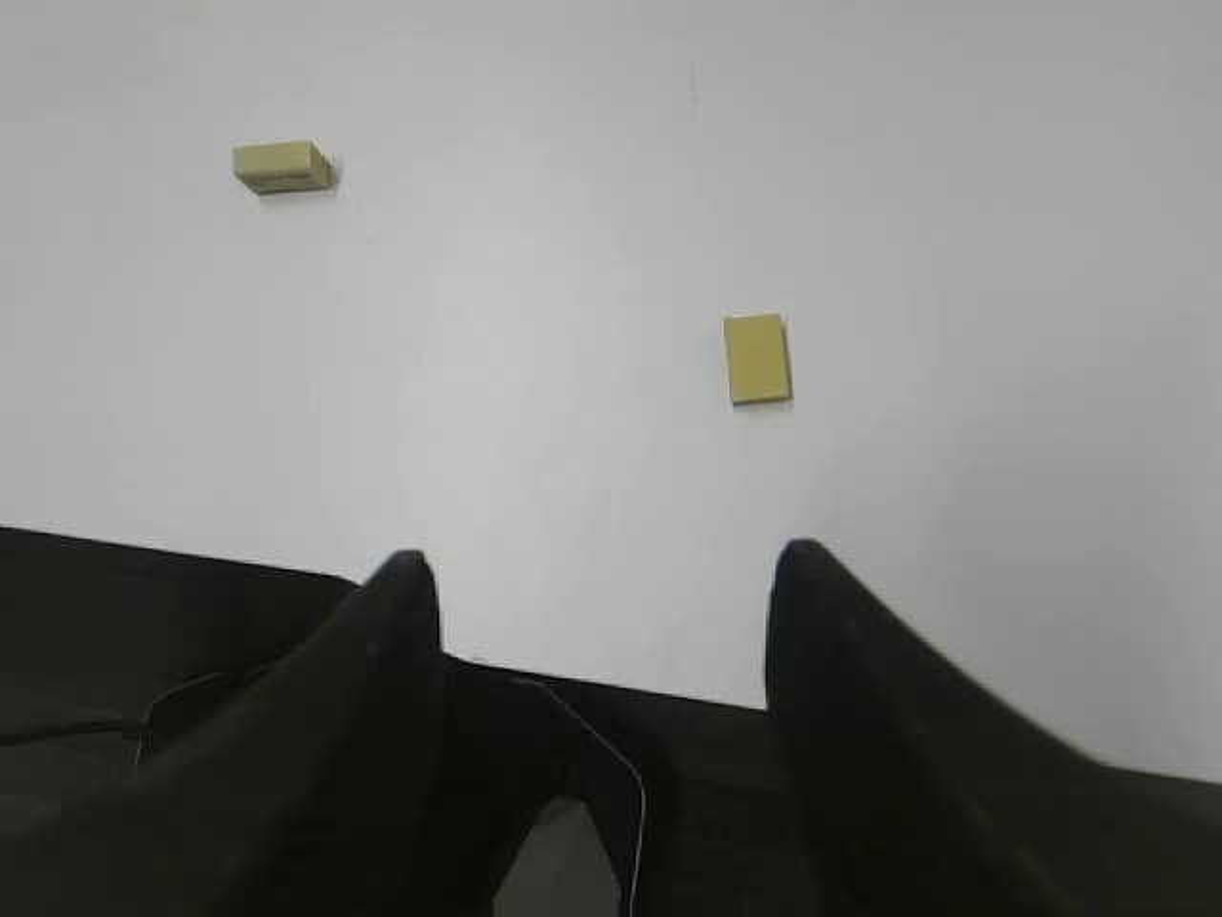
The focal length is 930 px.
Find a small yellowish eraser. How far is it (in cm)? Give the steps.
Position in the image: (757, 354)
Edge pixels: (753, 315), (762, 402)
Apparent size = √((762 − 753)² + (402 − 315)²) = 87 px
Real size ≈ 3.3 cm
Depth = focal length × real size / apparent size = 930 × 3.3 / 87 = 35.3 cm
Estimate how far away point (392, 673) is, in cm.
9.7
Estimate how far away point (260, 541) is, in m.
0.364
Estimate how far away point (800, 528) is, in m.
0.343
